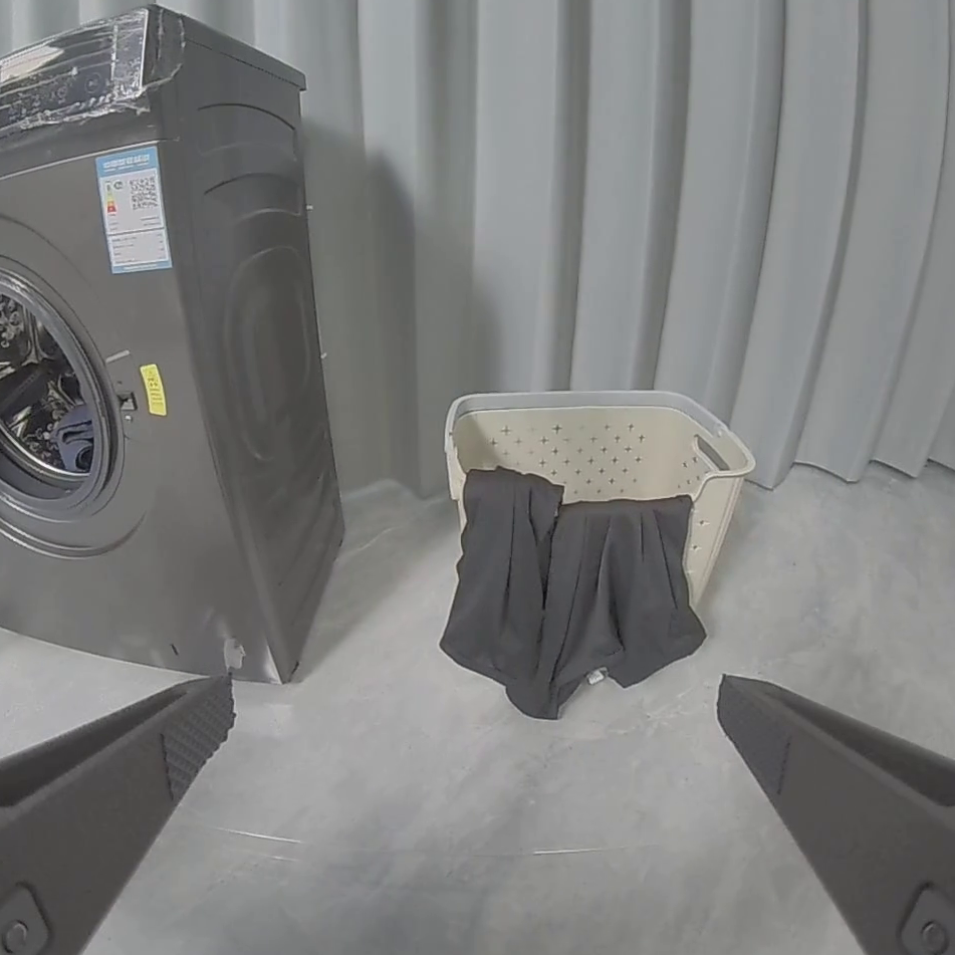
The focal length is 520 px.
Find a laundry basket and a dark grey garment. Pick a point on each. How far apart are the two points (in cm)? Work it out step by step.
Laundry basket: at (598, 445), depth ~ 82.0 cm
Dark grey garment: at (491, 632), depth ~ 53.7 cm
Gap across the image ~ 26.4 cm
Depth gap = 82.0 - 53.7 = 28.3 cm
Straight-line distance = sqrt(gap across the image**2 + depth gap**2) = sqrt(26.4**2 + 28.3**2) = 38.7 cm
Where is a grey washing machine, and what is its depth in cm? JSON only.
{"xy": [82, 268], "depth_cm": 42.8}
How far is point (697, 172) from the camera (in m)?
0.894
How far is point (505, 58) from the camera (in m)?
0.811
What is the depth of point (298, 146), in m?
0.708
